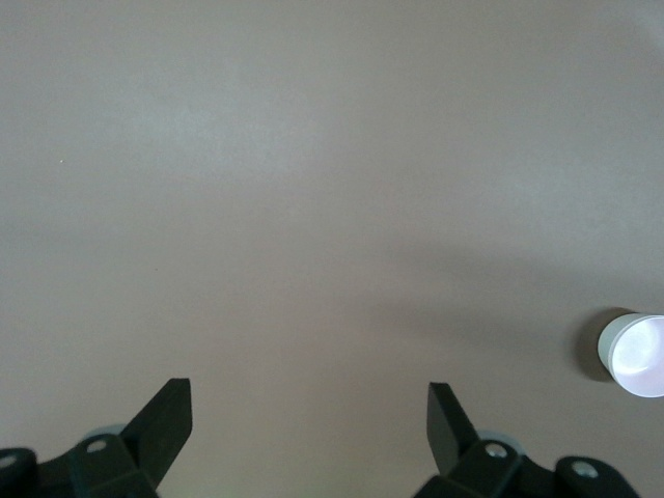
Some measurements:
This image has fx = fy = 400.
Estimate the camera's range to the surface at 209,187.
About 58.4 cm
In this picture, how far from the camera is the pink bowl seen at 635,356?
About 58.2 cm
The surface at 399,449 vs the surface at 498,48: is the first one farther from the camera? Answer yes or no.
Yes
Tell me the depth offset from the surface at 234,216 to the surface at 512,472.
About -49.4 cm
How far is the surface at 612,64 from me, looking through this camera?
About 54.5 cm
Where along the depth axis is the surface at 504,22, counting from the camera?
About 53.9 cm
